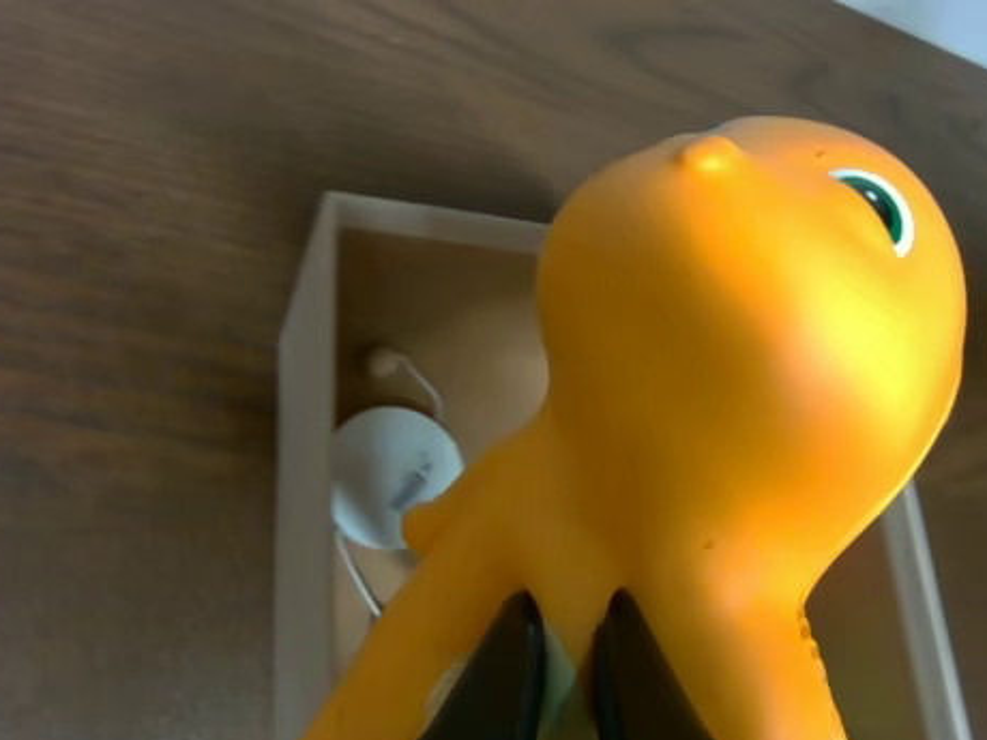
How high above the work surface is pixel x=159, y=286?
About 0 mm.

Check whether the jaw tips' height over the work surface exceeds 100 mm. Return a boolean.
True.

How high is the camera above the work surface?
About 257 mm.

